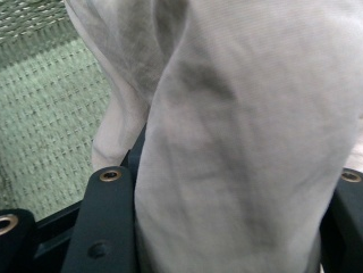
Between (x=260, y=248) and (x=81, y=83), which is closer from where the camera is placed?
(x=260, y=248)

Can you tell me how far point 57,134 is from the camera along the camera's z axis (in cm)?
33.4

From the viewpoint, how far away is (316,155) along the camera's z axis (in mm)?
58

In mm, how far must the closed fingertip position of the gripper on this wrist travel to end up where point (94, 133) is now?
258

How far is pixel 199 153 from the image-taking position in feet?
0.206

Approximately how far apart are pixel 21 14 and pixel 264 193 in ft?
1.321

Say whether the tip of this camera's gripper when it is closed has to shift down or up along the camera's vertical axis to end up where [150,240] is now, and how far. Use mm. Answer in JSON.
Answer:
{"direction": "down", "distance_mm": 25}

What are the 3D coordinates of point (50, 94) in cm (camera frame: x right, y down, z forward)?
(-17.7, -5.6, 34.7)

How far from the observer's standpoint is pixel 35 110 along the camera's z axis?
0.342m

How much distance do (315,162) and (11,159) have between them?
36.7 centimetres

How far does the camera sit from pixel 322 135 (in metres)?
0.058

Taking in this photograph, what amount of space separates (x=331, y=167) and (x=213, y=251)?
0.124ft

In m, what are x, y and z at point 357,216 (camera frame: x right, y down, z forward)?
(0.044, 0.020, 0.058)

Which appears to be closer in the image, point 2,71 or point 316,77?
point 316,77

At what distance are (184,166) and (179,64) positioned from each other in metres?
0.026

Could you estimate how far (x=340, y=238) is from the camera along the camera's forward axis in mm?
60

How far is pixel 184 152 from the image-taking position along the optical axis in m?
0.064

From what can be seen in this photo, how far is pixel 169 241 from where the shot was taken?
64 mm

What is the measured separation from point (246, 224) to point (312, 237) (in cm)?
2.0

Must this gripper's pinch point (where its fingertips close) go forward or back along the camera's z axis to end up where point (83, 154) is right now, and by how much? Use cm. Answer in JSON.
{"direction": "forward", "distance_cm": 21.6}

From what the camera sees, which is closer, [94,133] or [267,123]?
[267,123]

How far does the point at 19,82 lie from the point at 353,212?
406 millimetres

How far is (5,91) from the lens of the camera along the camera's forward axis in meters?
0.350

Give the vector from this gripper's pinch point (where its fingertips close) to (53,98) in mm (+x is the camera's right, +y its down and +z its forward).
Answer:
(-190, -53, 235)

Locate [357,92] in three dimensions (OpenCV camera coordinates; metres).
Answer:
(0.044, -0.011, 0.058)
